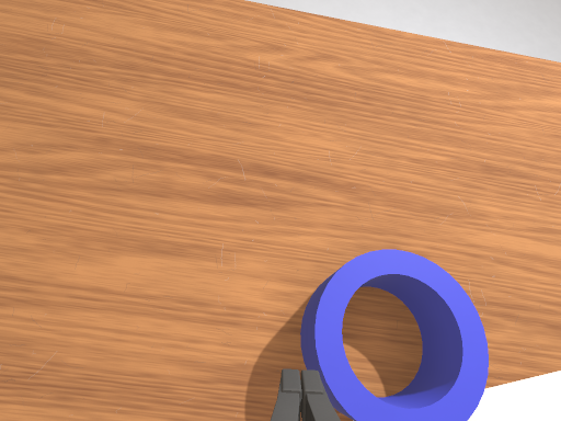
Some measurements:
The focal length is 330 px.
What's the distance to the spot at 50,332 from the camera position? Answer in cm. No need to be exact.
approx. 22cm
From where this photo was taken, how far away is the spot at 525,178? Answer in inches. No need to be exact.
approx. 13in
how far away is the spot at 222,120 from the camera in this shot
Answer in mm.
approx. 304mm
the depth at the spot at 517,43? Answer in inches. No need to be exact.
approx. 64in
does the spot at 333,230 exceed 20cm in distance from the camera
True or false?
true
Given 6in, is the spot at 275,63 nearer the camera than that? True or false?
false
